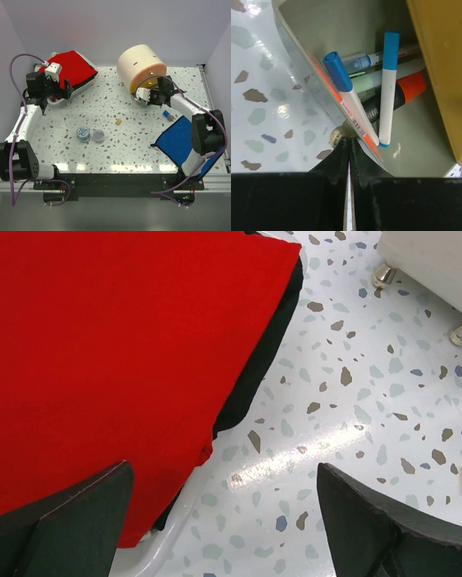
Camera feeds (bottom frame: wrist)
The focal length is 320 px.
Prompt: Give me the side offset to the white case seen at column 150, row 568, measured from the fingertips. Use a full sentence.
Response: With respect to the gripper tips, the lateral displacement of the white case seen at column 150, row 568 is 5.5 cm left.

